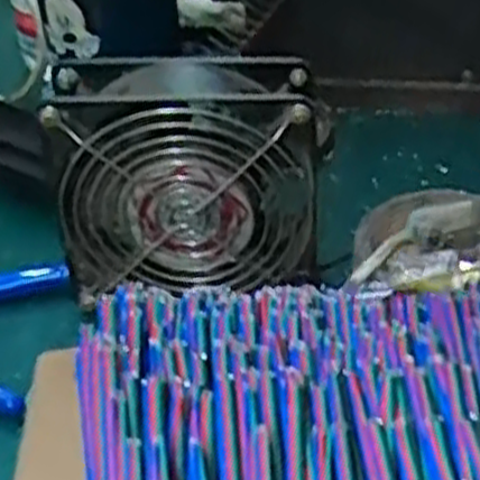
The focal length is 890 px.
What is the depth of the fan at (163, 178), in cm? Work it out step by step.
Endpoints: (37, 117), (324, 117)
Real size ≈ 13.6 cm
Apparent size = 324 - 37 = 287 px
Distance = focal length · real size / apparent size = 890 · 13.6 / 287 = 42.2 cm
